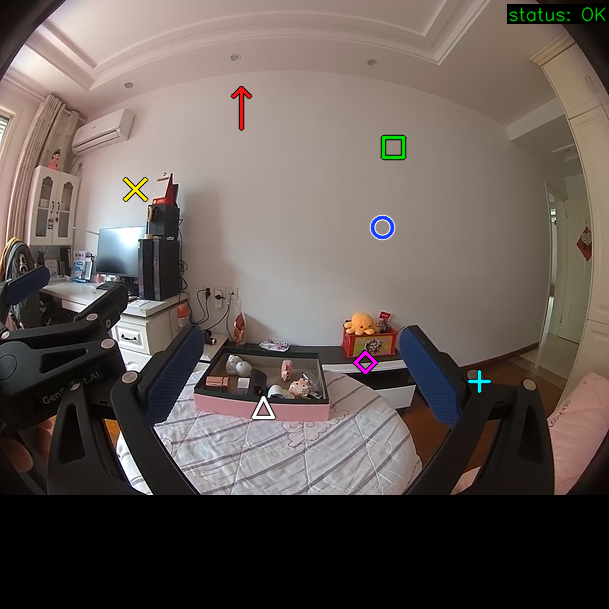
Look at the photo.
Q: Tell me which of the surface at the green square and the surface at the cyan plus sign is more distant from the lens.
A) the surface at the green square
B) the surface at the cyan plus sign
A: A)
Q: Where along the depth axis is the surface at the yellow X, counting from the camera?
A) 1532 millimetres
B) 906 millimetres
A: A)
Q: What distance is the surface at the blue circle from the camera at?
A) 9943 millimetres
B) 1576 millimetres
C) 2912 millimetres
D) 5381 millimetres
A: B)
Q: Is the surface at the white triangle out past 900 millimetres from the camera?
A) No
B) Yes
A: A)
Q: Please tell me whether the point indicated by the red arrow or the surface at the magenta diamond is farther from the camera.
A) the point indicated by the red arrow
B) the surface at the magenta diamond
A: A)
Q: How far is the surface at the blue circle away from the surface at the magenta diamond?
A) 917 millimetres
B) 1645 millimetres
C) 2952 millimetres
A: A)
